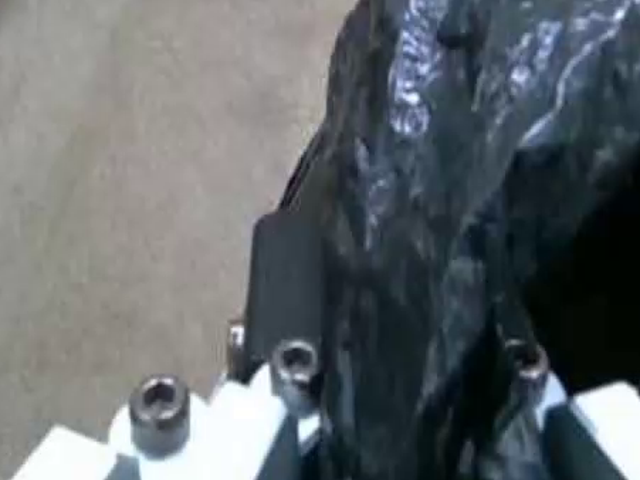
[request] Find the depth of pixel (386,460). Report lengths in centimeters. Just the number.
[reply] 9.6
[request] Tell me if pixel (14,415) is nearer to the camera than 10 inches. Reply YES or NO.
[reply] NO.
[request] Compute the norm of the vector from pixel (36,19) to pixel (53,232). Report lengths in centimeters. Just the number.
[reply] 22.0
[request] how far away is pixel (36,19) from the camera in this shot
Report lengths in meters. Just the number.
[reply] 0.712
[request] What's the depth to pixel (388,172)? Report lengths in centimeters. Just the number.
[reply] 10.3
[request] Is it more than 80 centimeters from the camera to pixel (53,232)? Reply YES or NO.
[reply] NO.
